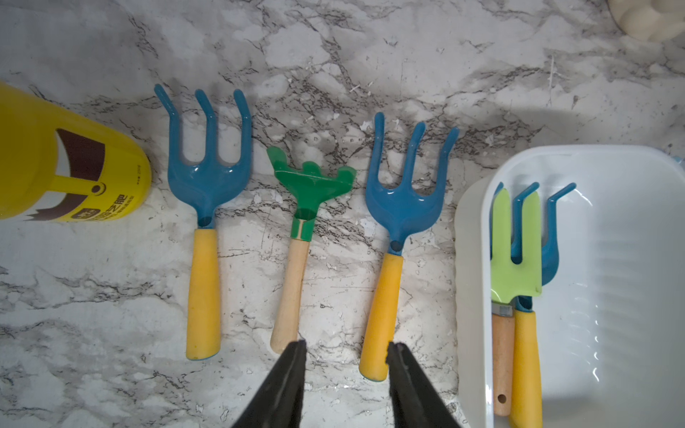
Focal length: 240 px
Are the gripper and the blue fork at 205,184 aligned to within 5 cm? Return a boolean.
false
How far would the fingers have to move in a straight line to touch the yellow bottle at 75,170?
approx. 19.3 cm
Would a 20 cm advance of the TCP along its approach vector fall short of the blue fork at 205,184? Return a boolean.
false
